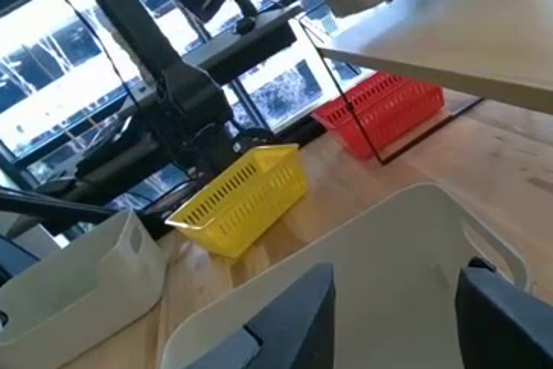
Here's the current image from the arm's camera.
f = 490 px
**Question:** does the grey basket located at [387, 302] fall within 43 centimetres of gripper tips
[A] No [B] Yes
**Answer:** B

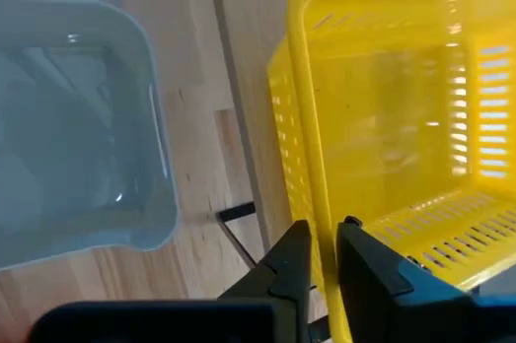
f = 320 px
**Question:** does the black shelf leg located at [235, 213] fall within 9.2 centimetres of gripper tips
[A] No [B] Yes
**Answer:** A

